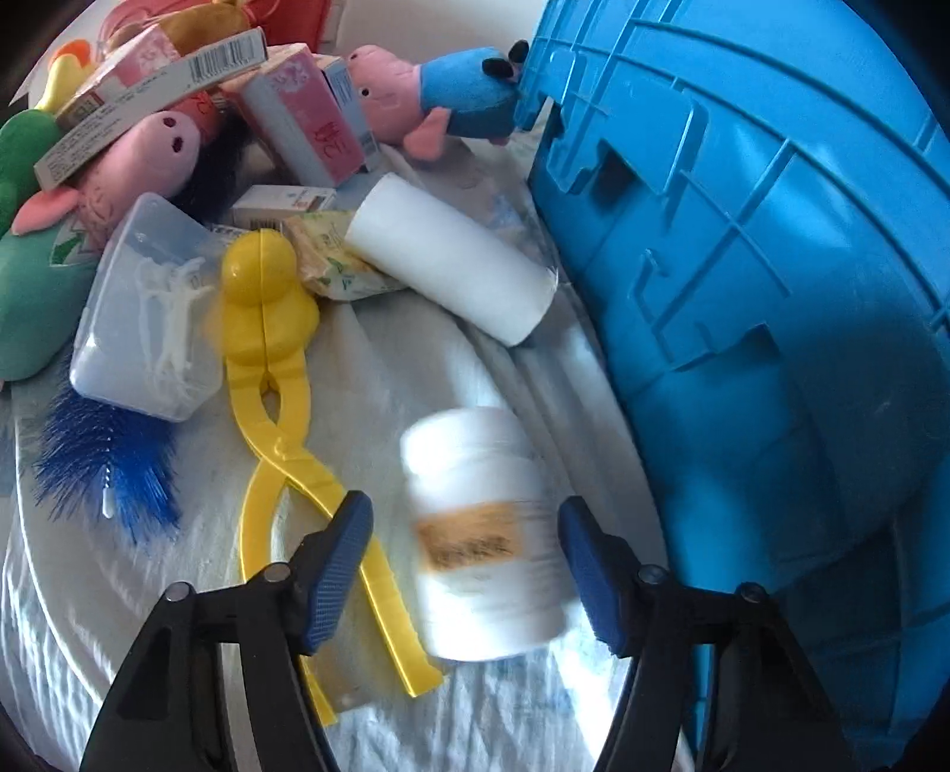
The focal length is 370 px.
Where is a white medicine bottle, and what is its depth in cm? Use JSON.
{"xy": [490, 575], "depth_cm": 9.6}
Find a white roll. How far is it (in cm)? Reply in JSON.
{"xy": [414, 237], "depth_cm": 14.9}
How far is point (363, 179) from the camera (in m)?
0.235
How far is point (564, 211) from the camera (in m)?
0.226
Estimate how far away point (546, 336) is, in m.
0.200
